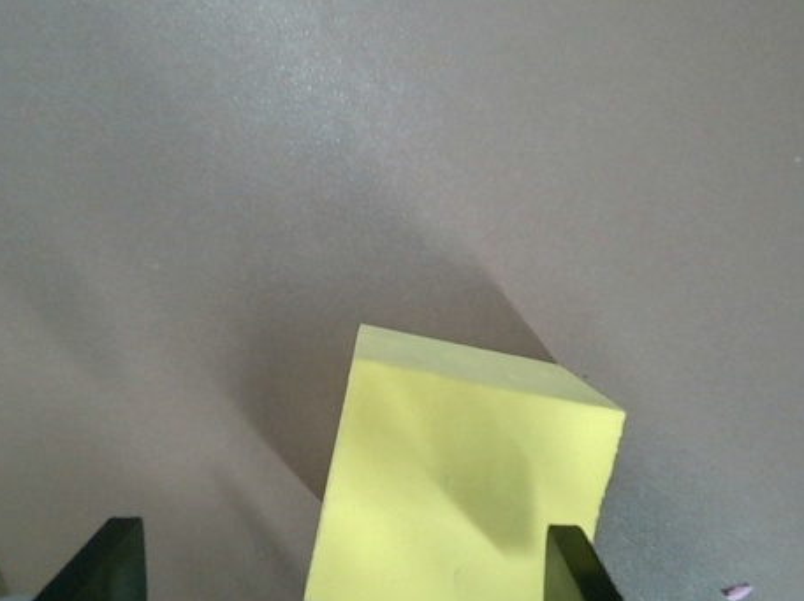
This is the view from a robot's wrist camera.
**Which way should you move, and how far in each direction, so you point directly at the yellow block? Reply in plain English.**
Slide 1.2 inches right and 1.1 inches up.

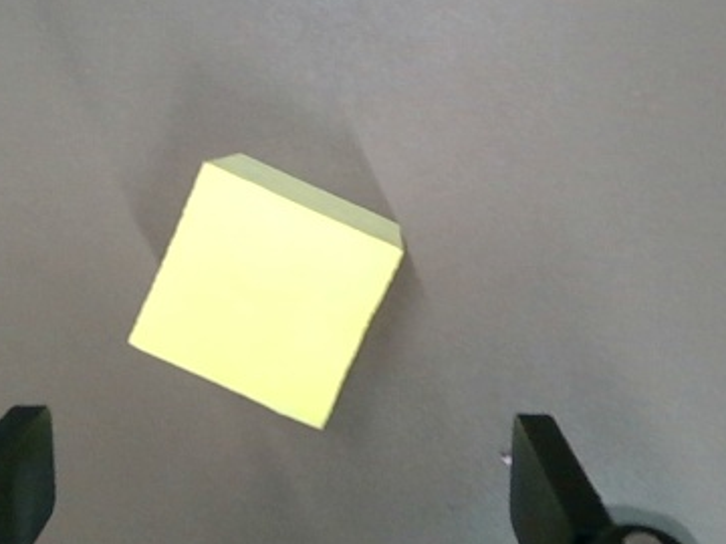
**Which way should you move, and how far in each direction, so you point directly at the block @ 275,275? Reply in plain English.**
Slide 0.3 inches left and 0.9 inches up.

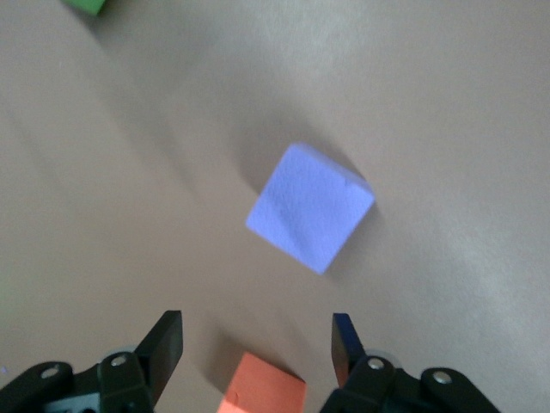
**Which way should you move, and how far in each direction, so you point directly at the purple block @ 314,201? Reply in plain English.**
Slide 1.3 inches right and 2.5 inches up.

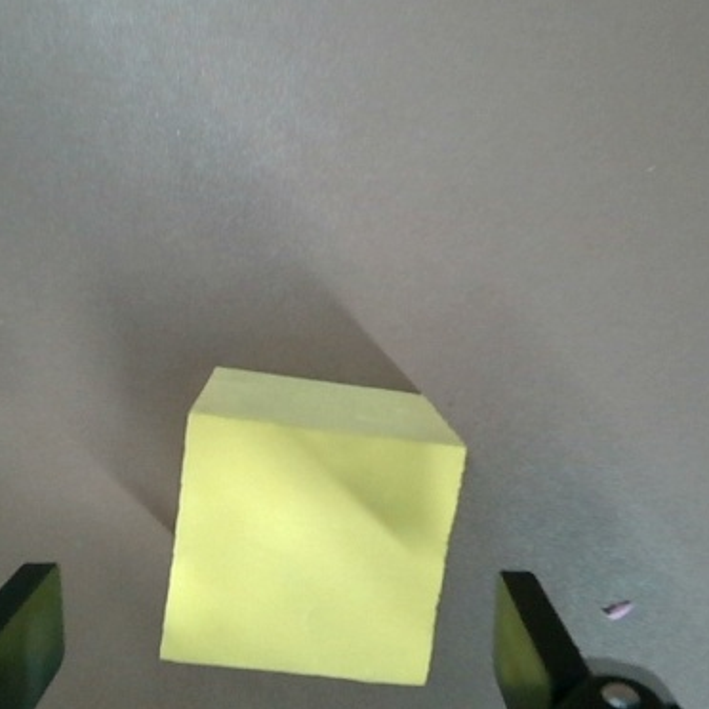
**Which way should you move, and how far in each direction, so you point directly at the yellow block? Reply in plain English.**
Slide 0.3 inches right and 1.0 inches up.

